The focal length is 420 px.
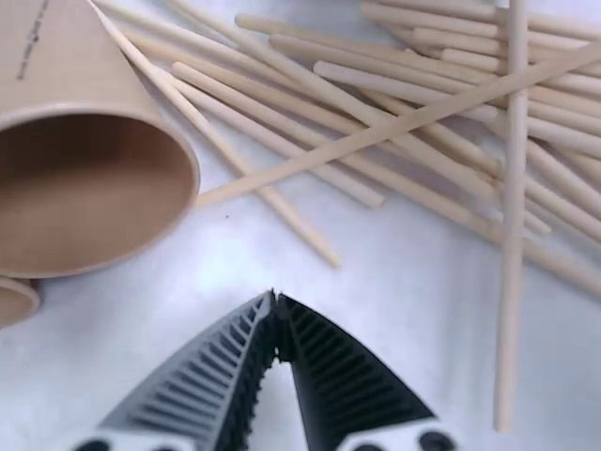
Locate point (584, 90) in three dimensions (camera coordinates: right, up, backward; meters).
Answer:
(0.092, 0.044, -0.138)

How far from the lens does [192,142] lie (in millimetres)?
170

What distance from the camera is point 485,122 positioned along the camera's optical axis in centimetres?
14.3

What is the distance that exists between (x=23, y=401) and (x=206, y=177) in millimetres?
114

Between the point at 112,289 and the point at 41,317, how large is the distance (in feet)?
0.108

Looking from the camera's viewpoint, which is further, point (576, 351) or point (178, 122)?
point (178, 122)

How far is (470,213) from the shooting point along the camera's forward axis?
0.461 feet

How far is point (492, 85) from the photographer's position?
0.474ft

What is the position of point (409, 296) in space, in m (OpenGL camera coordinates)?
(0.036, -0.024, -0.141)

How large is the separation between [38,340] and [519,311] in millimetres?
178

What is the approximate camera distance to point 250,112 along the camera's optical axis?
16.4cm

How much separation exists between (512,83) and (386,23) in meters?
0.050

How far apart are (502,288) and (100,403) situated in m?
0.148

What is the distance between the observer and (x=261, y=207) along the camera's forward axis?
0.157 m

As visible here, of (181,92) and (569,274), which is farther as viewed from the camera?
(181,92)

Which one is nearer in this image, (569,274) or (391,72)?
(569,274)

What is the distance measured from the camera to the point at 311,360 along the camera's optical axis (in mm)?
101

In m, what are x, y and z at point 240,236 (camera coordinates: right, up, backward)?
(-0.023, -0.004, -0.157)

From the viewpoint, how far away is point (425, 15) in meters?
0.155

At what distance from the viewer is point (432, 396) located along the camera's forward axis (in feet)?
0.442
